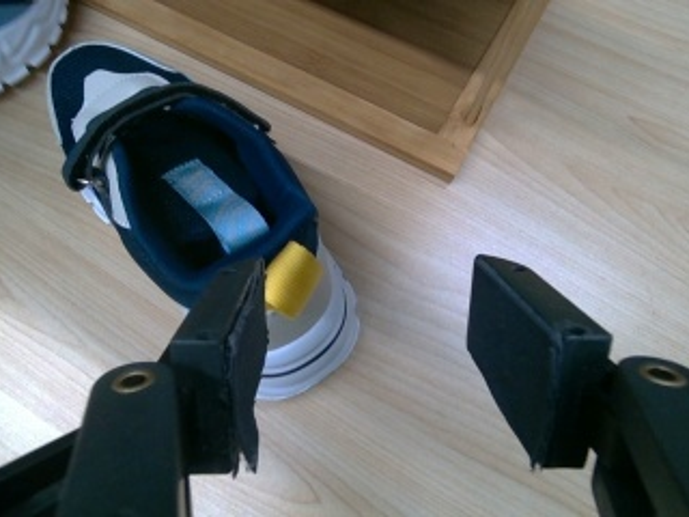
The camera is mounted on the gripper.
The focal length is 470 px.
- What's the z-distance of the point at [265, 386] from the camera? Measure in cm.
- Roughly 21.5 cm.
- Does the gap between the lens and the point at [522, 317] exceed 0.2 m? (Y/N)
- N.
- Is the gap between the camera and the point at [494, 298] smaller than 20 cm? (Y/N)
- Y.
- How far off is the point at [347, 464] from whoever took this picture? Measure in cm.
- 22.6 cm, roughly.
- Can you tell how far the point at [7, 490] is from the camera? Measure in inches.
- The depth is 2.3 in.
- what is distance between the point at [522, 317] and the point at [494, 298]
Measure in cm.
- I get 1.1 cm.
